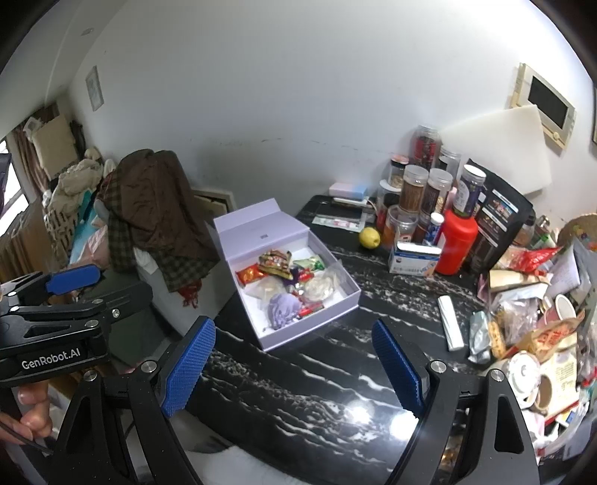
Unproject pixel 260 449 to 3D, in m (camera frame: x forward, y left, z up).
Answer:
(0.283, 0.057, -0.330)

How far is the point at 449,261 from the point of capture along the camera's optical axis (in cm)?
47.3

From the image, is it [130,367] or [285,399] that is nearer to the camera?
[285,399]

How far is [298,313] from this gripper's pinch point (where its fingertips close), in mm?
344

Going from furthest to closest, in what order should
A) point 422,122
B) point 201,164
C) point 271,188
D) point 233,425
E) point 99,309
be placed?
1. point 201,164
2. point 271,188
3. point 422,122
4. point 233,425
5. point 99,309

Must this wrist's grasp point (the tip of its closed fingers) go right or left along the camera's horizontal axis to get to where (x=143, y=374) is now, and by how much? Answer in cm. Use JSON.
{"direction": "left", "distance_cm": 5.9}

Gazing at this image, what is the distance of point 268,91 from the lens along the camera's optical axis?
0.622m

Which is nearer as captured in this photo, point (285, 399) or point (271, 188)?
point (285, 399)

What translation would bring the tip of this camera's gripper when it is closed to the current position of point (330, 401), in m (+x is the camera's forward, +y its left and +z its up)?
(0.212, -0.061, -0.221)

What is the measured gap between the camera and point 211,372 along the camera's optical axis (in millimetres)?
391

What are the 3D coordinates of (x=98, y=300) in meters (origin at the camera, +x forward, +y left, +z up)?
(0.091, 0.108, -0.025)

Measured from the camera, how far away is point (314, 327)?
448mm

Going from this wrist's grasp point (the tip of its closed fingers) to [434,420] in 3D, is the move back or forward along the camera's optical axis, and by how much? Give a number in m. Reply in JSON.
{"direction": "back", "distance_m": 0.083}

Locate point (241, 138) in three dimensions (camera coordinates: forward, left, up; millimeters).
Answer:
(806, 209, 455)

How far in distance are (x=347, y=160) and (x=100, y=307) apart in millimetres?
735

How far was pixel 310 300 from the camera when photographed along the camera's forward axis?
1.527 feet

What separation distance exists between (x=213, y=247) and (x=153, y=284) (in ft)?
1.071

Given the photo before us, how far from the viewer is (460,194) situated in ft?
1.319

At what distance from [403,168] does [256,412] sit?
2.230 ft

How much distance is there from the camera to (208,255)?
3.260 feet

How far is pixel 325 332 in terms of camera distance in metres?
0.442

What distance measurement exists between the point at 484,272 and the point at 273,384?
0.561m

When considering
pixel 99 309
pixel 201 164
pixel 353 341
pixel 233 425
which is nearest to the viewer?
pixel 99 309

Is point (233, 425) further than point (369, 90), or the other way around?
point (369, 90)

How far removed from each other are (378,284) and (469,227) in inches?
10.19

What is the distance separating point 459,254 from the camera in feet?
1.470

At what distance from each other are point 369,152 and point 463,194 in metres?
0.327
